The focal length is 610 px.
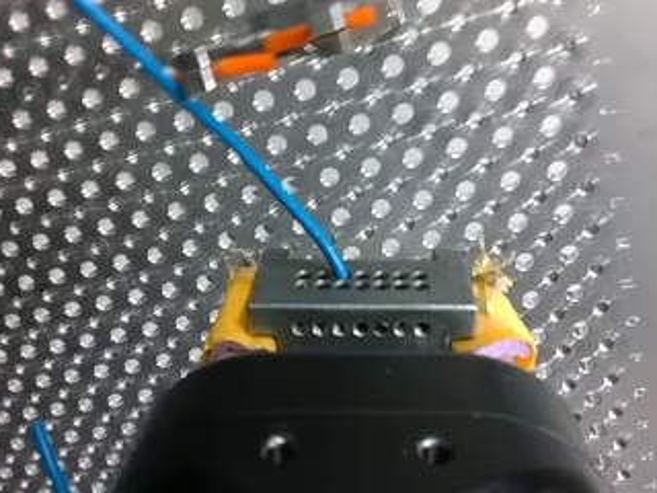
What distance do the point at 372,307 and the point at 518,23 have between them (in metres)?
0.178

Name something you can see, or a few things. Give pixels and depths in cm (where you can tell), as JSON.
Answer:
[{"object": "perforated metal tabletop", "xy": [561, 155], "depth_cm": 26.1}, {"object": "grey metal connector block", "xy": [362, 280], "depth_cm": 12.3}, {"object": "thin blue cable", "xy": [235, 140]}]

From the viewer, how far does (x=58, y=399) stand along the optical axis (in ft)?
1.230

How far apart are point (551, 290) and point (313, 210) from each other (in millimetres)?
119

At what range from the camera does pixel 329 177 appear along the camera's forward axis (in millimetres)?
289

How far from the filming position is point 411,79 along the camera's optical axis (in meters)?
0.263

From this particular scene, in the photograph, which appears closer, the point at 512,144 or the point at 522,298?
the point at 512,144

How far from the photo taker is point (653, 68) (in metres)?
0.241

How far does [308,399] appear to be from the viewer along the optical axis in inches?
3.16

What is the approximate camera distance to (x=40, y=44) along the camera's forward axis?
0.958 ft

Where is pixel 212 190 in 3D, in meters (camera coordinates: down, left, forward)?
(-0.027, 0.056, 0.302)

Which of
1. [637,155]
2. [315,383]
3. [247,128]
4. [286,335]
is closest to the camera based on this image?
[315,383]

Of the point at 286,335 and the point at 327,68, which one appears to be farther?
the point at 327,68

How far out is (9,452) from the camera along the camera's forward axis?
40.2 cm

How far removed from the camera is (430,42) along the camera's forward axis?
0.256 meters

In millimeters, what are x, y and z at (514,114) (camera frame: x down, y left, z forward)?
(-56, -79, 259)

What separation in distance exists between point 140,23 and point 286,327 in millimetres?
209

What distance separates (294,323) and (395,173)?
0.171 meters
